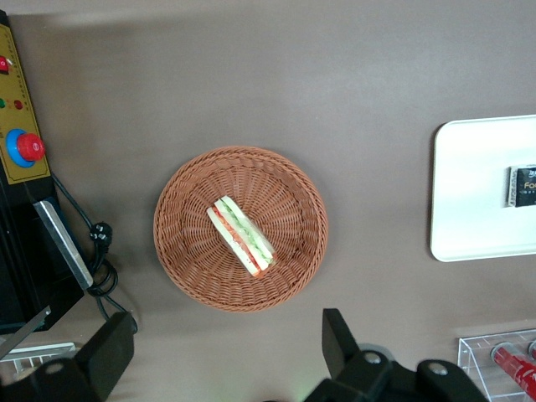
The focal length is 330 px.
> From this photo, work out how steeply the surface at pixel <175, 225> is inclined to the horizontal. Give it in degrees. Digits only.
57
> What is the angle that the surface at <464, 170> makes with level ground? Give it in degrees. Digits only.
0
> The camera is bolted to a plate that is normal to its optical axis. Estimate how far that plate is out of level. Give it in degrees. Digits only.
13
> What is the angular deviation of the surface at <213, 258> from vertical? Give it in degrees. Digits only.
87
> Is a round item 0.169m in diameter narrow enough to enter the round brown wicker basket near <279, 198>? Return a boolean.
true
